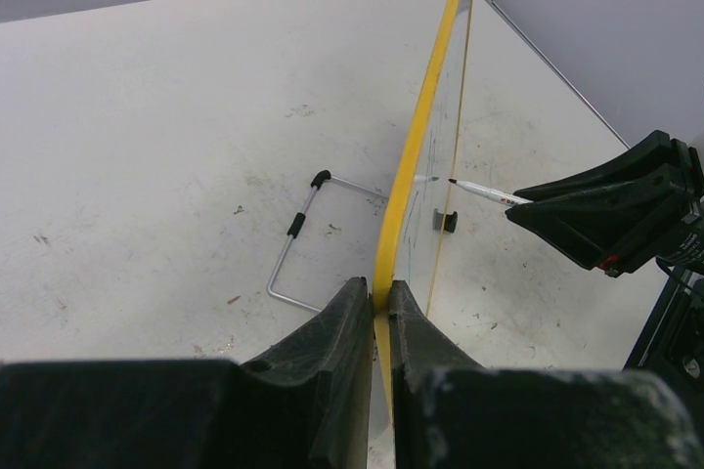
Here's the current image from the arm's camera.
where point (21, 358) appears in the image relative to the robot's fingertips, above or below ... below
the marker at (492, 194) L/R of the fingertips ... right
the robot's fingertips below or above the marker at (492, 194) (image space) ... below
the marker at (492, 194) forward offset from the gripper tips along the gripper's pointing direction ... 17.6 cm
